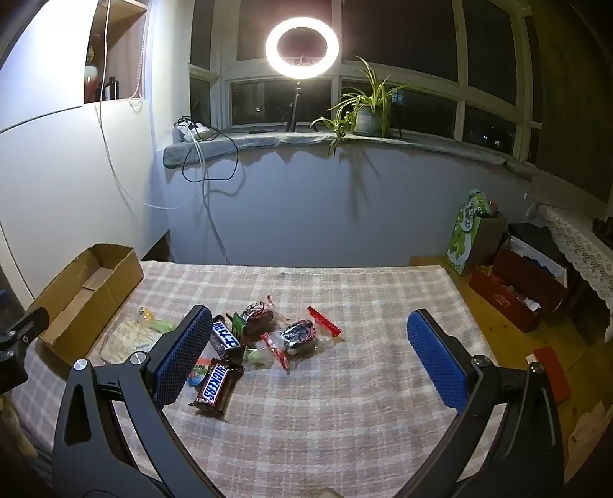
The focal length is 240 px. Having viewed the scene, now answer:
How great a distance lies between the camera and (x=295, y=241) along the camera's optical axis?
82.5 centimetres

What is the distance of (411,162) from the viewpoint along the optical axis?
68.2cm

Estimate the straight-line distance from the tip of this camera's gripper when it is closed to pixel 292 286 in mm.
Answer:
248

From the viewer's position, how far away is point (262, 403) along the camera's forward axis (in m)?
0.205

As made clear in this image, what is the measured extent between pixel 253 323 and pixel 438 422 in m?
0.254

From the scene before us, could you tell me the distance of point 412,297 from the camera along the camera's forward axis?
0.344 m

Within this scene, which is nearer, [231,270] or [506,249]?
[231,270]

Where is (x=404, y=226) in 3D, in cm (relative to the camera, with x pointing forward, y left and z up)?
(79.1, -34.4, 5.5)

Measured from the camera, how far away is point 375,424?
0.180m

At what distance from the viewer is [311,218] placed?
78.4cm

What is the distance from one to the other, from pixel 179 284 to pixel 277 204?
1.511 feet

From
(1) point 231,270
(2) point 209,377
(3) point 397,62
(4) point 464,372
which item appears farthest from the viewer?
(3) point 397,62

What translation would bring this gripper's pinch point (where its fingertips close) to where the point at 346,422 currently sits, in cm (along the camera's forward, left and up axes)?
(5.6, -3.8, -14.6)

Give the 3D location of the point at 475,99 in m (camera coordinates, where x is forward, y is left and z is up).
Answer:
(1.045, -1.106, 0.945)

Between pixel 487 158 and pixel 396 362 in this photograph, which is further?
pixel 487 158

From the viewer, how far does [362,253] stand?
84.8 centimetres

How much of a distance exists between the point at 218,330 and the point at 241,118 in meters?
1.337

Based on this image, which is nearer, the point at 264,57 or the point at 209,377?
the point at 209,377

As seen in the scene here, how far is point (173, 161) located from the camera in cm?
67.3

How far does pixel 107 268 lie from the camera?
0.379 m

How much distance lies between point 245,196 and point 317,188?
0.235m

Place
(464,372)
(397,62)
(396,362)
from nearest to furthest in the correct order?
(464,372), (396,362), (397,62)

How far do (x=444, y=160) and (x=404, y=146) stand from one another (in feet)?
0.532

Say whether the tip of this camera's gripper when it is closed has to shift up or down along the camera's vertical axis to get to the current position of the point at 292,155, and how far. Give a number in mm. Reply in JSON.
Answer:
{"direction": "up", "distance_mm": 300}

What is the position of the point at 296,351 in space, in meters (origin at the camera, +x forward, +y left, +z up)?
(0.263, 0.014, -0.132)

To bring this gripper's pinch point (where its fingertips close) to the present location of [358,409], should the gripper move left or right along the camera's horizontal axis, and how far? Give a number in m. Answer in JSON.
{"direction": "right", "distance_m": 0.052}

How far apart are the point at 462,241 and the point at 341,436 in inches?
30.78
